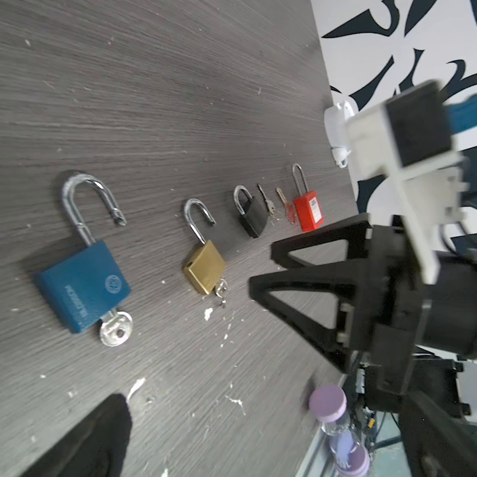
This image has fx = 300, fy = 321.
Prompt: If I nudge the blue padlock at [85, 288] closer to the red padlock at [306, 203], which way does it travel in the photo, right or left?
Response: right

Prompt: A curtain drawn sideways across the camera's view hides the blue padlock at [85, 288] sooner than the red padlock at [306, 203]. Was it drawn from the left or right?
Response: left

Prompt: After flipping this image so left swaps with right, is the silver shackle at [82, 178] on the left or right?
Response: right

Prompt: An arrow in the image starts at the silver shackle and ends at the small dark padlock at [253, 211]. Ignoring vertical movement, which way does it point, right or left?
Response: right

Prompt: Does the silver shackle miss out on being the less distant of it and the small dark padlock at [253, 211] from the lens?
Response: no

